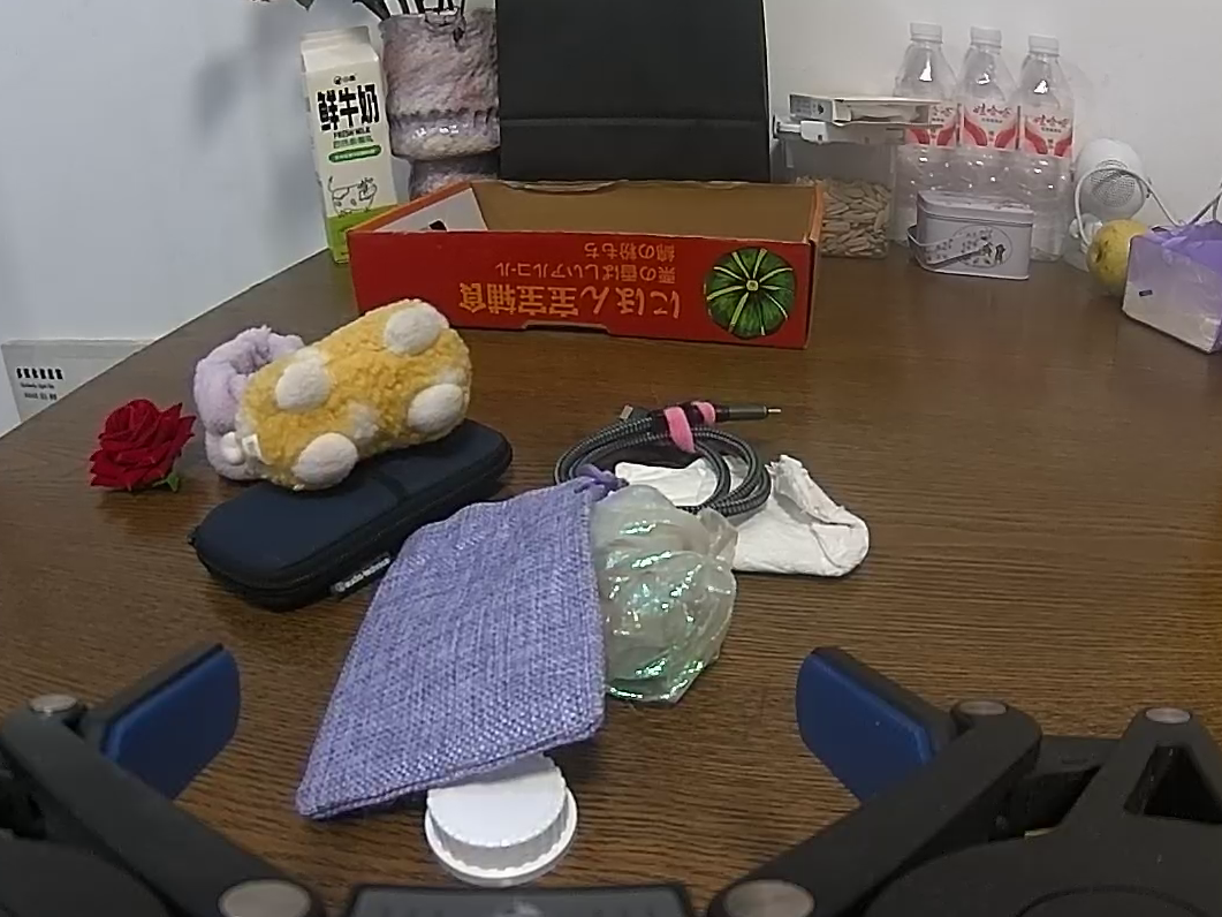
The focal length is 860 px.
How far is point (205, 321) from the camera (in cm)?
68.6
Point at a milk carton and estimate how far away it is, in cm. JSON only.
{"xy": [342, 69], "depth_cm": 75.0}
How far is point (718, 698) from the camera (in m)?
0.259
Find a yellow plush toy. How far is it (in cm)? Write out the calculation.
Location: (387, 381)
Opposite edges: (241, 447), (465, 347)
Span in pixels = sqrt((465 - 241)**2 + (447 - 347)**2) = 245 px
Actual span ~ 9.9 cm
Depth = focal length * actual span / span in pixels = 860 * 9.9 / 245 = 34.8 cm
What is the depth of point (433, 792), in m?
0.211
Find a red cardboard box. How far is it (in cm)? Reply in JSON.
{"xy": [700, 262], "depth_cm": 51.8}
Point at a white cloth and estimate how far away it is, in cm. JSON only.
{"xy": [796, 532], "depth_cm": 32.0}
